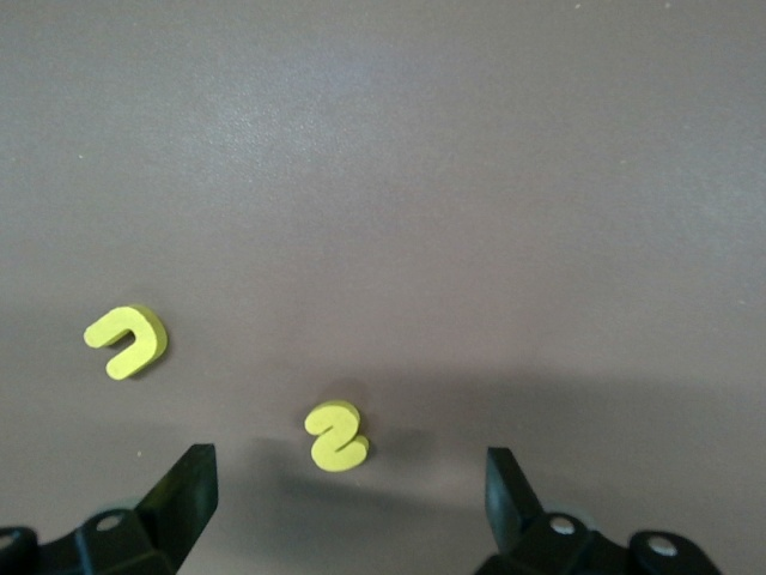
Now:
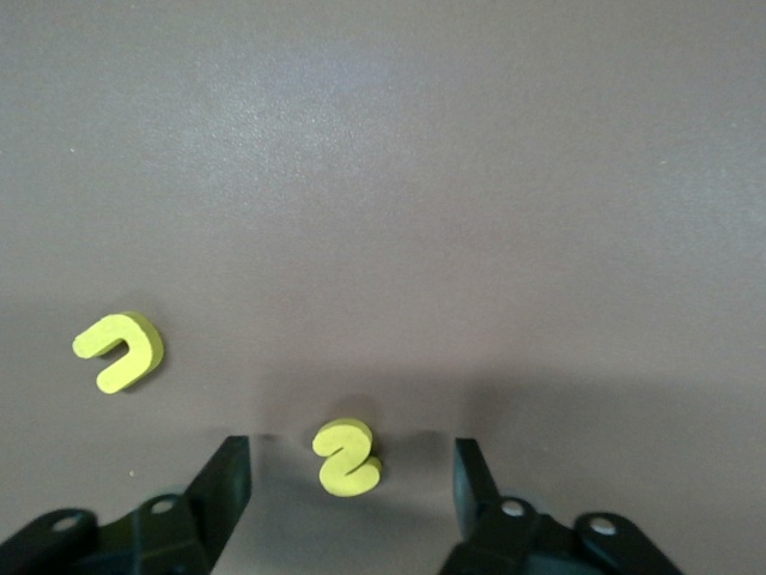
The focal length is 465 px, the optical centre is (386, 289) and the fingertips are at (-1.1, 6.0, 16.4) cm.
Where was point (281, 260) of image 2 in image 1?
[274, 256]
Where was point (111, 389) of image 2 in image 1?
[120, 376]
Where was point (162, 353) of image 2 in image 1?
[165, 343]
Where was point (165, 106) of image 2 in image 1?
[166, 115]
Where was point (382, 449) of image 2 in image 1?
[369, 429]
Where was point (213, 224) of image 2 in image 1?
[211, 223]
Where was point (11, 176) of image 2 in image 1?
[25, 181]
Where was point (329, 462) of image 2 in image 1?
[320, 440]
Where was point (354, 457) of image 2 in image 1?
[343, 435]
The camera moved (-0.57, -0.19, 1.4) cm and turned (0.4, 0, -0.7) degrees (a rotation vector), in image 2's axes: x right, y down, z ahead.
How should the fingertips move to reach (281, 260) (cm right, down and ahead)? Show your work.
In image 1: (274, 256)
Lens distortion: small
Without the rotation = (274, 256) rotated by (-0.4, 0, 0.7) degrees = (274, 258)
Disparity in x = 274 − 281 = -7 px, too small to triangulate
Depth by eye ≈ 16.0 cm
Right of the camera = (x − centre x) × depth ÷ focal length = (281 − 386) × 16.0 ÷ 465 = -3.6 cm
Down from the camera = (y − centre y) × depth ÷ focal length = (260 − 289) × 16.0 ÷ 465 = -1.0 cm
From the fingertips = (right, down, depth) − fingertips = (-3.6, -1.0, 16.0) − (-1.1, 6.0, 16.4) = (-2.5, -7.0, -0.4) cm
Would the fingertips close on that exact spot? no
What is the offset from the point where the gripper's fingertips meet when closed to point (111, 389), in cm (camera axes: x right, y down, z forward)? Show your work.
In image 1: (120, 376)
Lens distortion: small
Without the rotation = (120, 376) rotated by (-0.4, 0, 0.7) degrees = (119, 376)
Disparity in y = 376 − 389 = -13 px
Pixels from centre = 376 − 289 = 87 px
Depth = (focal length × move down − pixels from centre × move ahead) ÷ disparity = (465 × (-0.19) − 87 × 1.4) ÷ (-13) = (-88.35 − 121.8) ÷ (-13) = -210.15 ÷ (-13) = 16.2 cm
Right of the camera = (x − centre x) × depth ÷ focal length = (111 − 386) × 16.2 ÷ 465 = -9.6 cm
Down from the camera = (y − centre y) × depth ÷ focal length = (389 − 289) × 16.2 ÷ 465 = 3.5 cm
From the fingertips = (right, down, depth) − fingertips = (-9.6, 3.5, 16.2) − (-1.1, 6.0, 16.4) = (-8.5, -2.5, -0.2) cm
Would the fingertips close on that exact spot? no
